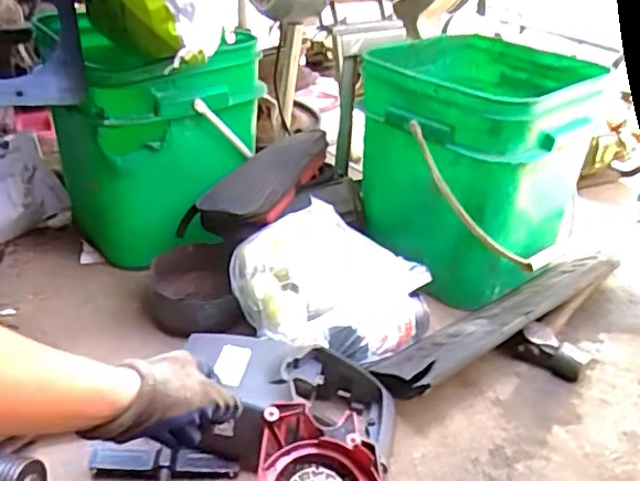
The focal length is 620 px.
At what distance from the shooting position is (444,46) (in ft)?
2.919

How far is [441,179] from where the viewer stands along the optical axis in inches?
29.62

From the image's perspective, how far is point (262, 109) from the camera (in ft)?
3.926

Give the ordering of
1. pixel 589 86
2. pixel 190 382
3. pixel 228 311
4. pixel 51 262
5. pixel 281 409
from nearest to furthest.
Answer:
pixel 190 382
pixel 281 409
pixel 589 86
pixel 228 311
pixel 51 262

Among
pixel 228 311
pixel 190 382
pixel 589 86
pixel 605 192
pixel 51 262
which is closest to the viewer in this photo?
pixel 190 382

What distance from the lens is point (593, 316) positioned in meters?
0.849

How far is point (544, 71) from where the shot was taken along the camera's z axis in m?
0.851

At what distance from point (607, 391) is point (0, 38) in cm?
98.0

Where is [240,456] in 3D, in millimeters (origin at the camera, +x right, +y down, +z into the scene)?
(-82, 222, 643)

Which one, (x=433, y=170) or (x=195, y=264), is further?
(x=195, y=264)

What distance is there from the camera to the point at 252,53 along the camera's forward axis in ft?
2.714

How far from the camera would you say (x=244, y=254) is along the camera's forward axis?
772mm

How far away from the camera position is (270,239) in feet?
2.532

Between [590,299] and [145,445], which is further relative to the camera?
[590,299]

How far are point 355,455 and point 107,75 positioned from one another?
0.501m

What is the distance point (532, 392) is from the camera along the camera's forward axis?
74.6 centimetres

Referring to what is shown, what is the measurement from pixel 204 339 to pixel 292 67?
50.1cm

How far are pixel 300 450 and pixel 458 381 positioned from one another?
256 millimetres

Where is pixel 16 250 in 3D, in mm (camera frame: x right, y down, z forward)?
(-454, 16, 934)

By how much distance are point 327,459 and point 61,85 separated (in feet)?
1.626

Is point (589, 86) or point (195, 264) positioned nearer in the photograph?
point (589, 86)

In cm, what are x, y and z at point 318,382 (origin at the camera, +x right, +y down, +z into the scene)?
(-0.2, 15.4, 68.0)

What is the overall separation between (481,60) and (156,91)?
46.0 cm
